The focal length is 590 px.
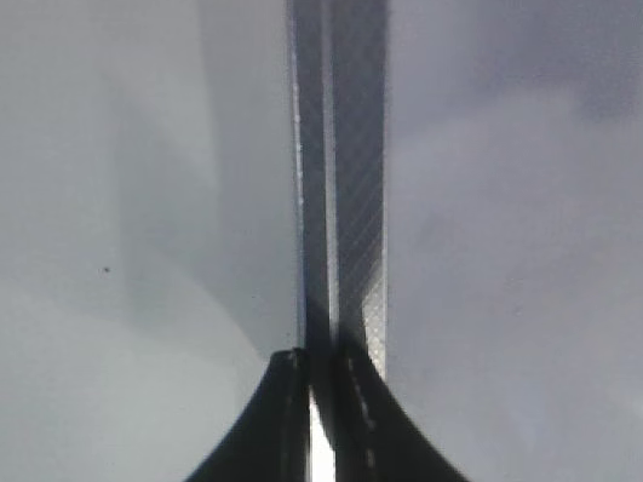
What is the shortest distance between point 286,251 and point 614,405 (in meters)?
0.08

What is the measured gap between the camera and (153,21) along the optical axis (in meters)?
0.10

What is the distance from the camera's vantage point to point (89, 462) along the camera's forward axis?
0.12 m

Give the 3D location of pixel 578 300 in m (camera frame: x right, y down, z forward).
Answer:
(0.050, 0.012, 0.118)

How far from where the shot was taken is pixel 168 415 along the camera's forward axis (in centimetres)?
11.9

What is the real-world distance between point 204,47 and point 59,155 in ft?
0.10

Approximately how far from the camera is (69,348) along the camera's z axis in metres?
0.11

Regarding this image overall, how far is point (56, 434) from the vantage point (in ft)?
0.39

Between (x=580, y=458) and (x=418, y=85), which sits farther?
(x=580, y=458)

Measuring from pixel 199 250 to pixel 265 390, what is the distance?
28mm

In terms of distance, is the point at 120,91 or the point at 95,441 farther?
the point at 95,441

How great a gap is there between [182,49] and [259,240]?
0.04 meters

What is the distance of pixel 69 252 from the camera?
10.7cm

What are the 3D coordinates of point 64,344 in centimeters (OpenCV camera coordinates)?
(-4.9, 2.0, 11.3)

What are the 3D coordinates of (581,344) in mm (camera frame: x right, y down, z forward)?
(52, 21, 122)

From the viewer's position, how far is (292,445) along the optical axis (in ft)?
0.28

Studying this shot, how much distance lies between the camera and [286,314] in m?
0.11

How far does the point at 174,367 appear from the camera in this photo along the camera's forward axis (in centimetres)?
11.6

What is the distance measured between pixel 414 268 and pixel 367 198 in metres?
0.02
